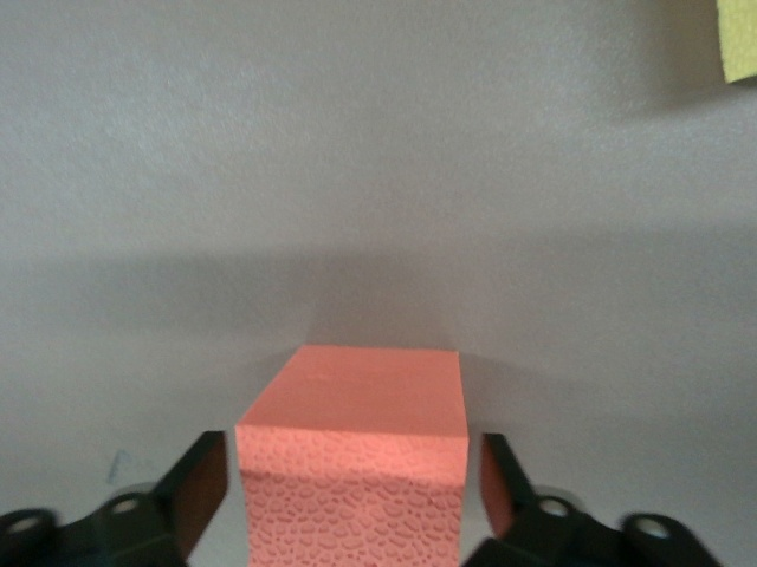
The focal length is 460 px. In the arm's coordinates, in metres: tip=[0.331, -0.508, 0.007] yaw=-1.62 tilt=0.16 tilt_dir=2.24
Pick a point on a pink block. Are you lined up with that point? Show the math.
Pink block: pixel (353, 440)
Spot straight below the gripper: (353, 461)
Gap right in the picture ~ 0.008 m
Gap up in the picture ~ 0.033 m
Picture right, in the arm's axes = (cos(yaw), sin(yaw)) = (cos(-1.62), sin(-1.62)) = (-0.049, -0.999)
Picture up, in the arm's axes = (-sin(yaw), cos(yaw)) = (0.999, -0.049)
Move = gap right * picture right + gap up * picture up = 0.008 * (-0.049, -0.999) + 0.033 * (0.999, -0.049) = (0.033, -0.010) m
New position = tip + move = (0.331, -0.508) + (0.033, -0.010) = (0.364, -0.518) m
Distance to move = sqrt(0.033**2 + (-0.010)**2) = 0.034 m
Lined up (within 0.02 m)? 0.034 >= 0.02, so no
